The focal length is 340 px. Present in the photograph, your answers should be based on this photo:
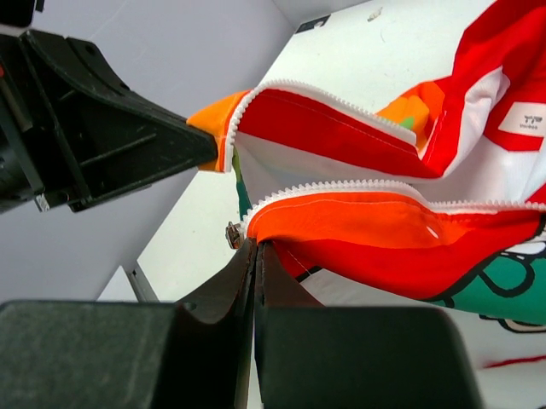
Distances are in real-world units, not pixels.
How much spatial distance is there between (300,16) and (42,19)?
0.543m

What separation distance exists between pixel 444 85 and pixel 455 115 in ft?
0.259

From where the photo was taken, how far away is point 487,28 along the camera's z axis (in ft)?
1.170

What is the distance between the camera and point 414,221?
0.182 m

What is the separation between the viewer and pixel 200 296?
8.3 cm

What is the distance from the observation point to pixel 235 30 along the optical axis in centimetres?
78.7

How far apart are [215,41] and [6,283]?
2.246 ft

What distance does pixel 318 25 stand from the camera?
750 millimetres

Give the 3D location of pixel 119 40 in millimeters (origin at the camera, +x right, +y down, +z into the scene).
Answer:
(-312, -344, 672)

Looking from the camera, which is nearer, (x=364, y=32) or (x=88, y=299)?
(x=364, y=32)

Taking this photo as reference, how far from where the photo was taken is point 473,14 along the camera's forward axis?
435 mm

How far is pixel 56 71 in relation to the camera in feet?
0.584

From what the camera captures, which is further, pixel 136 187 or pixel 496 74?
pixel 496 74

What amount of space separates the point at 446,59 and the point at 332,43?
0.949 ft

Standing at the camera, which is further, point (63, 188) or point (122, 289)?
point (122, 289)

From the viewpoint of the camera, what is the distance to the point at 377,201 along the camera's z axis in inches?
6.83

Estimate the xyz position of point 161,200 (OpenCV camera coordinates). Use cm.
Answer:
(-26.5, -2.1, 79.3)

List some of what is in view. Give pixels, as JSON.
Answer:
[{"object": "zipper slider", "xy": [231, 234]}]
